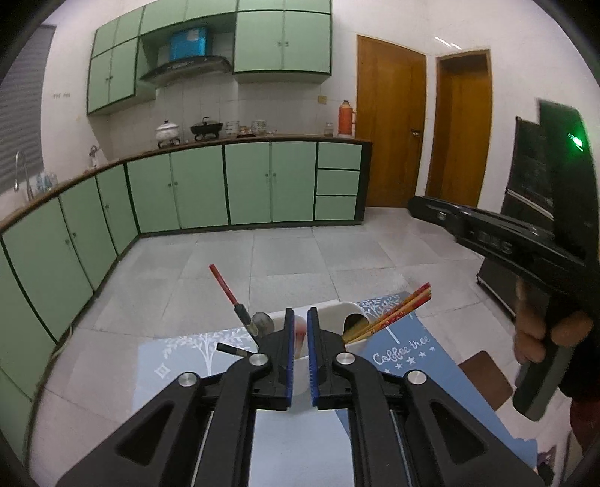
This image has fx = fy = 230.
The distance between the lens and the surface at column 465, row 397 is 0.27 m.
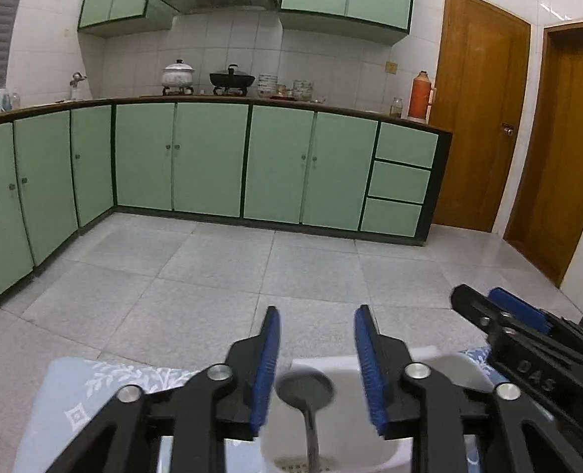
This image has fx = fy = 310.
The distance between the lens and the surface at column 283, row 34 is 1.86 m.
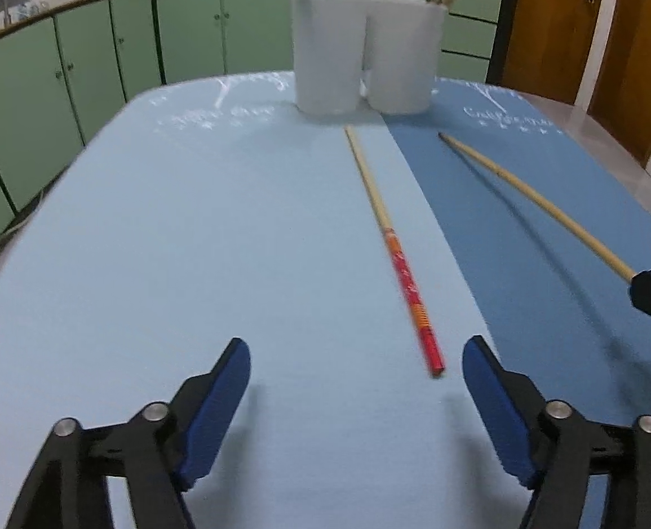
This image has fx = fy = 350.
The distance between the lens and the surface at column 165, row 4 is 1.50 m.
